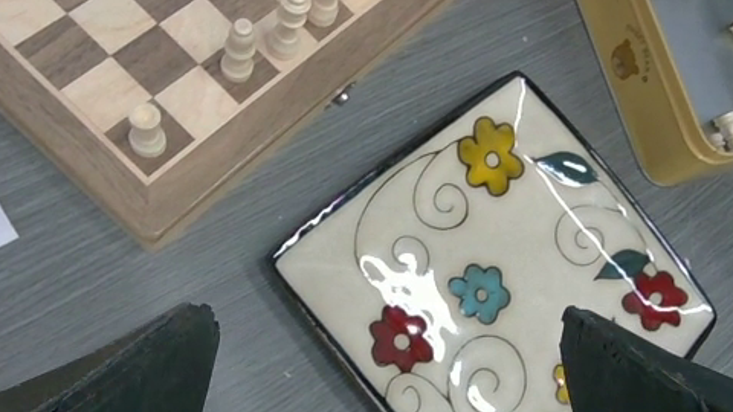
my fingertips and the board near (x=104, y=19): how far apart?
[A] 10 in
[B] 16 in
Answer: [A]
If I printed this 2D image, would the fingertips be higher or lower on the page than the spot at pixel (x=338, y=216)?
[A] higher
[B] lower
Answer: [B]
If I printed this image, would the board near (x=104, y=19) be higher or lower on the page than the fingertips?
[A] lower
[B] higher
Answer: [B]
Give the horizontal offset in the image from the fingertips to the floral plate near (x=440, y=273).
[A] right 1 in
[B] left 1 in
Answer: [A]
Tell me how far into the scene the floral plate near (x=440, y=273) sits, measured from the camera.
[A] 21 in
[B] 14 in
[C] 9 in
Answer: [B]
